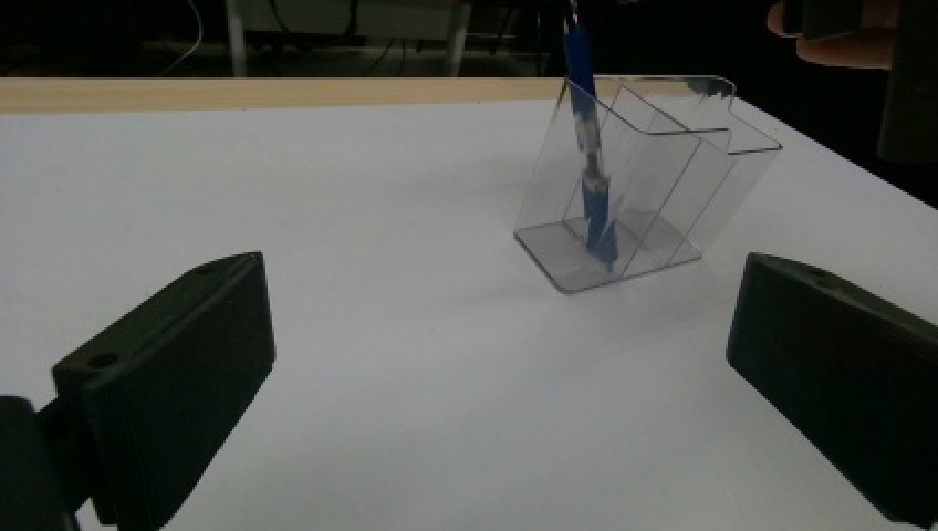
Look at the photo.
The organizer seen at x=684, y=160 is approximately 13 centimetres in width.
